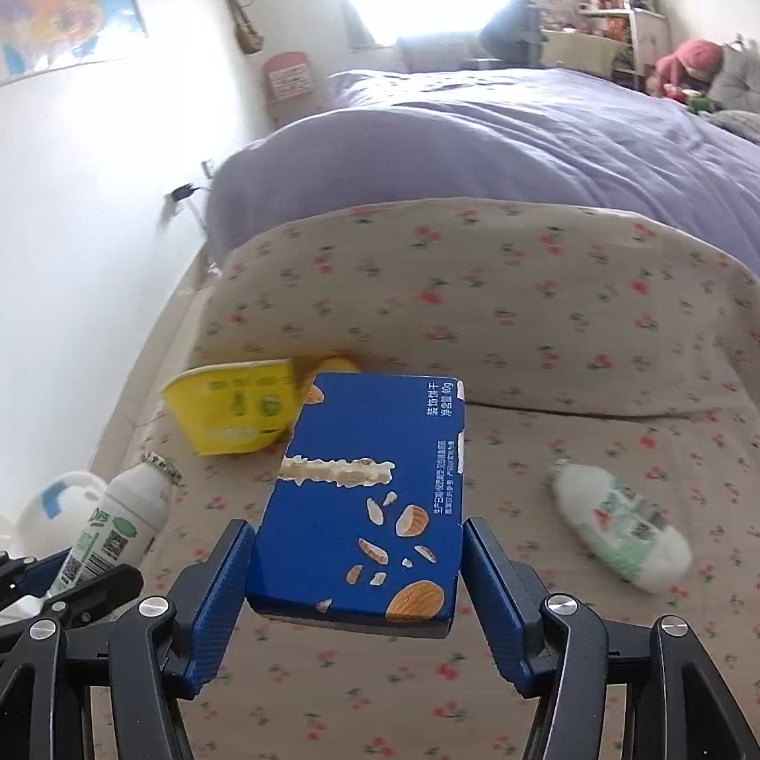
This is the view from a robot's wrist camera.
Question: How wide is the blue biscuit box, for grasping purposes? Round it.
Answer: Just about 6 centimetres.

Question: What's nearer the camera in this picture, the blue biscuit box or the purple duvet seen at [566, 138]?
Answer: The blue biscuit box is closer.

Question: Give an estimate of the distance between the purple duvet seen at [566, 138] and the blue biscuit box seen at [361, 531]. Round it.
Answer: It's about 46 centimetres.

